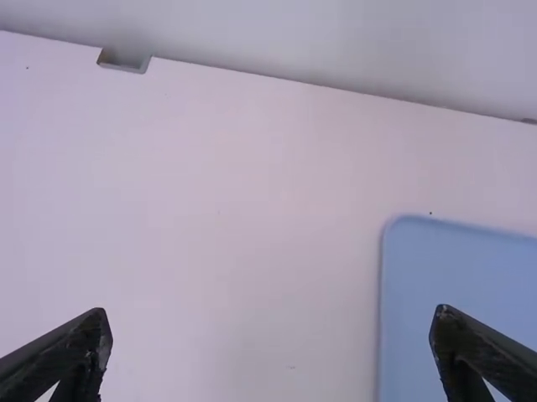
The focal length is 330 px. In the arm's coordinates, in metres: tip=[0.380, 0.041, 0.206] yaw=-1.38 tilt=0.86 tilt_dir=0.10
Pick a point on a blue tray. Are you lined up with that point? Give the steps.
Blue tray: at (478, 270)
Going straight down, the gripper lands at: (249, 338)
Gap right in the image ≈ 0.254 m
Gap up in the image ≈ 0.068 m
Image right, in the arm's axes = (cos(yaw), sin(yaw)) = (cos(-1.38), sin(-1.38)) = (0.190, -0.982)
Image up, in the arm's axes = (-sin(yaw), cos(yaw)) = (0.982, 0.190)
Move = gap right × image right + gap up × image up = 0.254 × (0.190, -0.982) + 0.068 × (0.982, 0.190) = (0.115, -0.237) m
Target = tip + move = (0.380, 0.041) + (0.115, -0.237) = (0.495, -0.196) m
Distance to move = √(0.115² + (-0.237)²) = 0.263 m
Lined up (within 0.02 m)? 0.263 ≥ 0.02, so no
